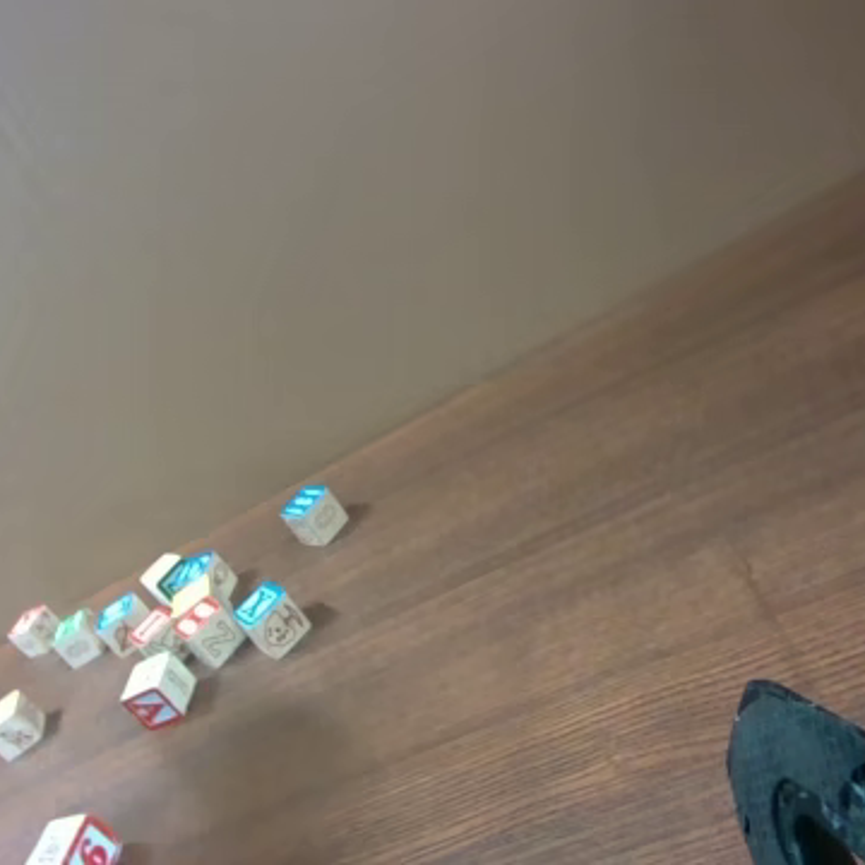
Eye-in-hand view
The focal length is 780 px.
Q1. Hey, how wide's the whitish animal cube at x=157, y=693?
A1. around 4.0 centimeters

